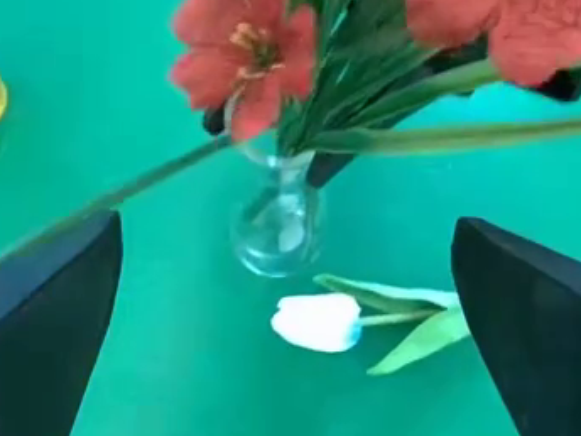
Are the robot's fingers to the left of the leaf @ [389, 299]? True or false?
True
Along the gripper's pointing axis, does a displacement of 3.7 in bring the fingertips beyond the plane level with the leaf? True or false?
False
